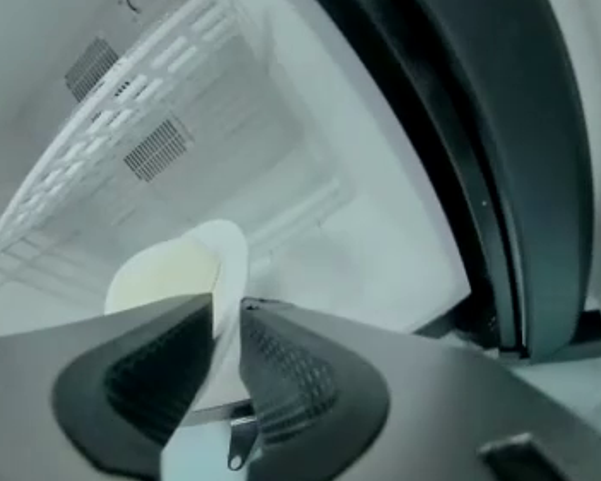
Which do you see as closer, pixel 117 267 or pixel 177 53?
pixel 177 53

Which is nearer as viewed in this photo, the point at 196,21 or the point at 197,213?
the point at 196,21

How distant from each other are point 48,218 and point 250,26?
1.135 ft

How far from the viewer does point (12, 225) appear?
145 millimetres

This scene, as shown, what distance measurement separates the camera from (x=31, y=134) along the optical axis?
0.220 m

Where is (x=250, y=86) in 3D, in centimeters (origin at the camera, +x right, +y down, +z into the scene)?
(-4.8, -16.6, 24.4)

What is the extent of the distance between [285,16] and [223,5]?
55mm

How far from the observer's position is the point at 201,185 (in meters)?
0.297

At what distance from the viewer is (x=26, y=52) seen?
132 millimetres

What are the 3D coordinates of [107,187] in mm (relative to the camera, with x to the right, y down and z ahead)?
(-257, -60, 279)

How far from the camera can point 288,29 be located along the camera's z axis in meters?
0.091

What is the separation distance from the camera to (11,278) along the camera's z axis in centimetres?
17.8

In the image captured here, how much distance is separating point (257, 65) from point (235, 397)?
0.308m

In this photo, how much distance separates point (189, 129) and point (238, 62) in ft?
0.320

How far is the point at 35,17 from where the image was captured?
10.6 centimetres

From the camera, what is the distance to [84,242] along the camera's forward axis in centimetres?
29.0

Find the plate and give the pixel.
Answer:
[173, 274]

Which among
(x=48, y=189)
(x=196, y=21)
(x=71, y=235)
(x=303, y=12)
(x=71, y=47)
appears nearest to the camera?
(x=303, y=12)
